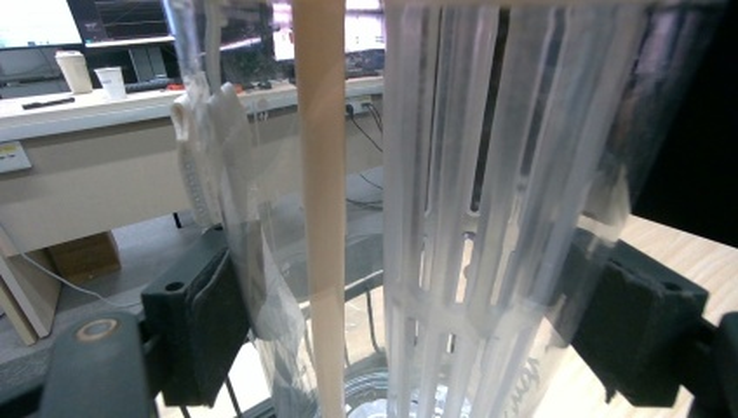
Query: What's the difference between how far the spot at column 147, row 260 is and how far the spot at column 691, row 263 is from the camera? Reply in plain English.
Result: The gap is 1.22 m.
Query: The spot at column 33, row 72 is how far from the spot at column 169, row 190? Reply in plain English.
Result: Close to 2.63 m.
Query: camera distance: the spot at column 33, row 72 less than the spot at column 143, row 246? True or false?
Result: false
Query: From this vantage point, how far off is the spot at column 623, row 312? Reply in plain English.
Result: It's roughly 0.07 m from the lens.
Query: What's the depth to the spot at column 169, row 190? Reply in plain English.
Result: Roughly 1.32 m from the viewpoint.
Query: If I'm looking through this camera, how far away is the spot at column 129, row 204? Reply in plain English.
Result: 1.27 m or so.
